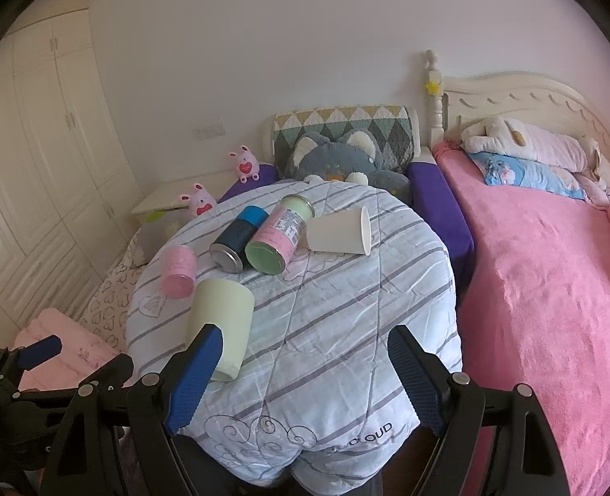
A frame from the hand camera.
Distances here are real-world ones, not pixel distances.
[request] How far is the point at <293, 302> to the point at <222, 109>?
[reply] 141.1 cm
[request] How far is the point at <338, 83> to the point at <282, 311>?
[reply] 119.6 cm
[request] How far is the point at <320, 412> to the point at <132, 91>?
[reply] 211.4 cm
[request] Which has the lower depth value, the point at <132, 91> or the point at <320, 412>?
[reply] The point at <320, 412>
[request] Quick one: depth of the point at <293, 302>?
[reply] 32.9 cm
[request] What distance is the point at <222, 109> from the camera at?
[reply] 129.4 cm
[request] How far off is the point at <282, 311> from whoever took this picture?
[reply] 31.9 cm
